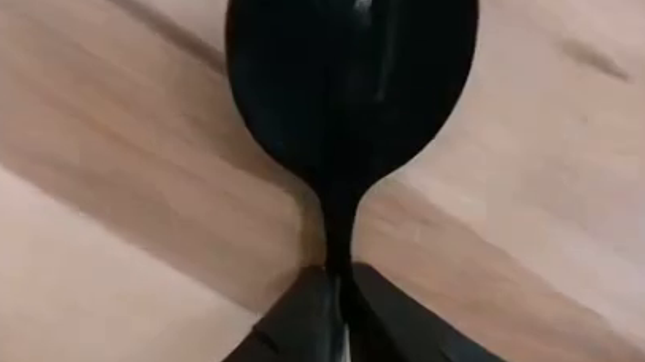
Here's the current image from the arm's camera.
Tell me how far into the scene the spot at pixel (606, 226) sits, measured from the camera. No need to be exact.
approximately 103 millimeters
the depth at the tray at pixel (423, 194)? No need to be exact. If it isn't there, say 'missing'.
missing
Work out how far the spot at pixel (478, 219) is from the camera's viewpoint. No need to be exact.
approximately 103 millimeters
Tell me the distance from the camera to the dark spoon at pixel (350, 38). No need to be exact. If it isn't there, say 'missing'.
approximately 85 millimeters
